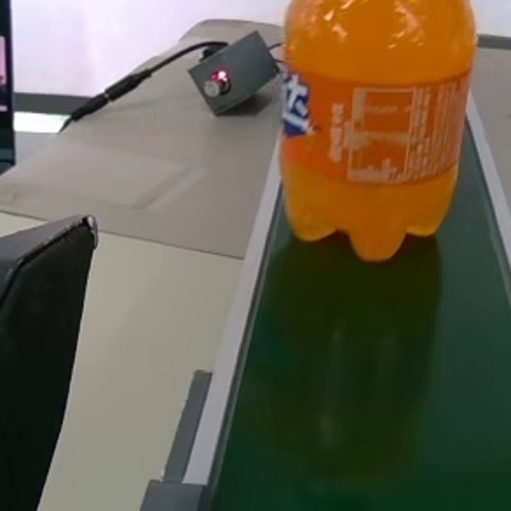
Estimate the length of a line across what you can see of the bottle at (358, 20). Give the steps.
Actual span ≈ 6.0 cm
Opposite edges: (287, 16), (475, 28)
Span in pixels = √((475 - 287)² + (28 - 16)²) = 188 px
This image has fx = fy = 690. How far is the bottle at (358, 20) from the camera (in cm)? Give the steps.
Distance = focal length × actual span / span in pixels = 690 × 6.0 / 188 = 22.0 cm
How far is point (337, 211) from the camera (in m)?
0.23
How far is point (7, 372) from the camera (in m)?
0.07
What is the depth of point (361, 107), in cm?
21.3
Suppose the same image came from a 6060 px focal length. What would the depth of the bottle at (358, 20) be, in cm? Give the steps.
Distance = focal length × actual span / span in pixels = 6060 × 6.0 / 188 = 193.4 cm
